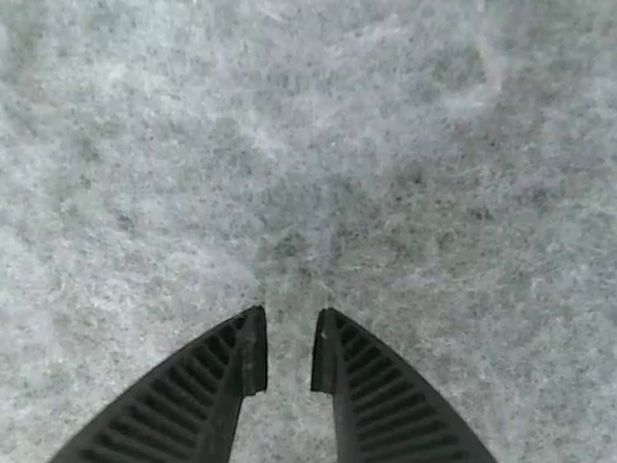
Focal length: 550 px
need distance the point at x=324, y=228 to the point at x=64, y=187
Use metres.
about 0.063 m
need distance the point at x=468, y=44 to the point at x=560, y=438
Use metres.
about 0.104 m
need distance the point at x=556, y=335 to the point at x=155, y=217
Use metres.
about 0.105 m
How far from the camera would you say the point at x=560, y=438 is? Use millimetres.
about 145 mm
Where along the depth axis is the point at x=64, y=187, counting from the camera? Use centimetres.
about 13.1 cm
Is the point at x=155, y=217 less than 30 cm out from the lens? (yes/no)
yes
